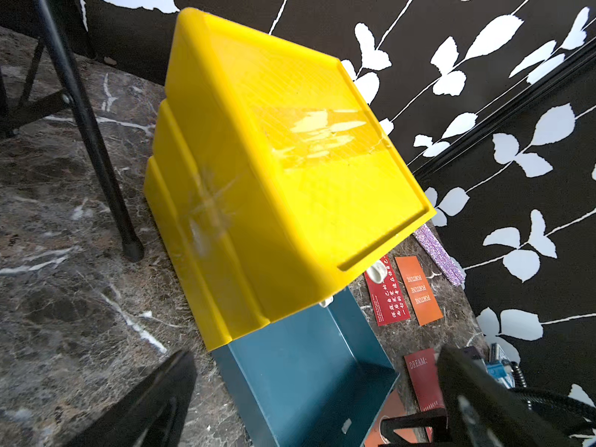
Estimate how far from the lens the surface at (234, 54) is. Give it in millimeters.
175 mm.

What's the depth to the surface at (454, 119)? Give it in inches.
27.0 in.

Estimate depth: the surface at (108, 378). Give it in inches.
9.6 in.

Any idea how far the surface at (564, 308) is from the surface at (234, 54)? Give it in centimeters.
84.4 cm.

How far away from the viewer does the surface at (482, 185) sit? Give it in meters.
0.729 m.

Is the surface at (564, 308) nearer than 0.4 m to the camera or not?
No.

